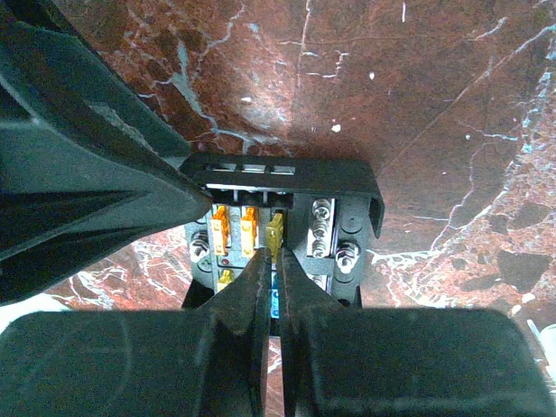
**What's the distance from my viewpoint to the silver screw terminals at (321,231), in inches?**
~5.7 inches

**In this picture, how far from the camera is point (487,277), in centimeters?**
~18.2 centimeters

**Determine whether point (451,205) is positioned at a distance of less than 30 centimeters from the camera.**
yes

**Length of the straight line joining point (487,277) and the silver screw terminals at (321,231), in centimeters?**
~10.1 centimeters

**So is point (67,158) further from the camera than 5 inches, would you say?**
no

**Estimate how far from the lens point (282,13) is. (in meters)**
~0.131 meters

